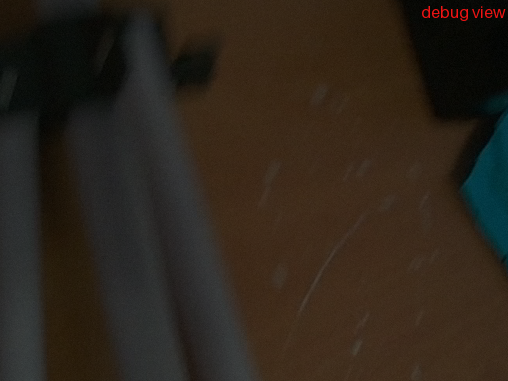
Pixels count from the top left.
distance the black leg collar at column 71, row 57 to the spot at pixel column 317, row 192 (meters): 0.142
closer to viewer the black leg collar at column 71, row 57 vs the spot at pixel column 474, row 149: black leg collar at column 71, row 57
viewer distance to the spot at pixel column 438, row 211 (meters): 0.351
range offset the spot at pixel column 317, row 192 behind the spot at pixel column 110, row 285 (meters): 0.110
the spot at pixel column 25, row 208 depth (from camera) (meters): 0.182
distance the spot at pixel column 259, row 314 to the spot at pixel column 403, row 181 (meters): 0.130
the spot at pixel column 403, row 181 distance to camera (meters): 0.334
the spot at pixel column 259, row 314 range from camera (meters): 0.248
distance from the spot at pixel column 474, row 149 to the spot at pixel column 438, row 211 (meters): 0.069
